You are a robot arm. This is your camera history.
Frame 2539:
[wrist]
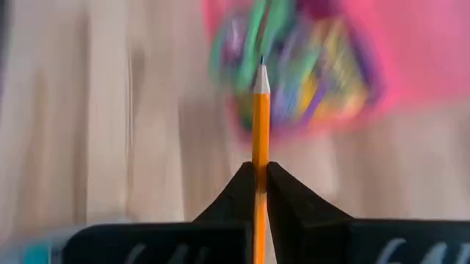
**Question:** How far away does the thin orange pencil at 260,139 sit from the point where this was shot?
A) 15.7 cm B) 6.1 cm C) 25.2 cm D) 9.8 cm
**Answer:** D) 9.8 cm

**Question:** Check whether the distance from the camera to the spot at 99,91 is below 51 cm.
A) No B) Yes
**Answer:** B) Yes

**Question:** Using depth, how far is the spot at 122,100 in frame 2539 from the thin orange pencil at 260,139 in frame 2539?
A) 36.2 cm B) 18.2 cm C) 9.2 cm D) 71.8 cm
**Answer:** B) 18.2 cm

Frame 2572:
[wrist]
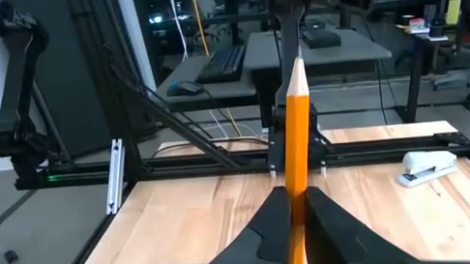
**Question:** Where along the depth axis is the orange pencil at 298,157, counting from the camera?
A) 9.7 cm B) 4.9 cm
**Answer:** A) 9.7 cm

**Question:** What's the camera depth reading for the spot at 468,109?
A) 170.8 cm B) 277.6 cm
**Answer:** B) 277.6 cm

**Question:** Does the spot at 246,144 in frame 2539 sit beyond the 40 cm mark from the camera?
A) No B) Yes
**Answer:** A) No

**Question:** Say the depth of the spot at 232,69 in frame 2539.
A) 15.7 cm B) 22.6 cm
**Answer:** B) 22.6 cm

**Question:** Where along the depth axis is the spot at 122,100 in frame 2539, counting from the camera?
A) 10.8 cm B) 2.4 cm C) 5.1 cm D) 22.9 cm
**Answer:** D) 22.9 cm

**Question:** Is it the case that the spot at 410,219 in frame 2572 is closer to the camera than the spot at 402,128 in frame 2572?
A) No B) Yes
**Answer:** B) Yes

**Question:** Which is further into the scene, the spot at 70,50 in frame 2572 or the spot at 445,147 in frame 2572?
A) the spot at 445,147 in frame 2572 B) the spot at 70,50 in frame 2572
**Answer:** B) the spot at 70,50 in frame 2572

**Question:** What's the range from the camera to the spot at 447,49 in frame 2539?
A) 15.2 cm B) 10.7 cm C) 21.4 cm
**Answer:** C) 21.4 cm

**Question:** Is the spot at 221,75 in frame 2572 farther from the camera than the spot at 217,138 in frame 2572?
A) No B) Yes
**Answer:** B) Yes

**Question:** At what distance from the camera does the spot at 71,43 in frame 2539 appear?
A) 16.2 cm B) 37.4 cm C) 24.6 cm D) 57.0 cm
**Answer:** C) 24.6 cm

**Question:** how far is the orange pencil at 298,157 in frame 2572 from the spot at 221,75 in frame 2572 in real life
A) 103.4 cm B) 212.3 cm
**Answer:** A) 103.4 cm

